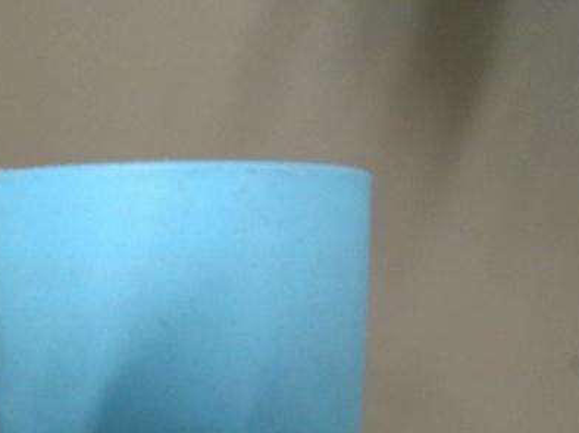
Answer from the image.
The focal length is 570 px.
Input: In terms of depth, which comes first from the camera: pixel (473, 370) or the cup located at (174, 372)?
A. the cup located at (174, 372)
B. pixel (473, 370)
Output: A
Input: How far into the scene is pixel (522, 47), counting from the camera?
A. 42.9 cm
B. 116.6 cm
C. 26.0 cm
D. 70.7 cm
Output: A
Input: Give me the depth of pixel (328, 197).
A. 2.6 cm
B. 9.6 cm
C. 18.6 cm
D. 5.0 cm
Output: B
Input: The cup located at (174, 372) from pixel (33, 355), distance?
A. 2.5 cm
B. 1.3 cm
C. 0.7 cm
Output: A
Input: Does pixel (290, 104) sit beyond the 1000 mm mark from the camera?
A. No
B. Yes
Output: A
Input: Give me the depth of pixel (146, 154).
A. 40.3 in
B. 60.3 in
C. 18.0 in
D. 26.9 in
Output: C
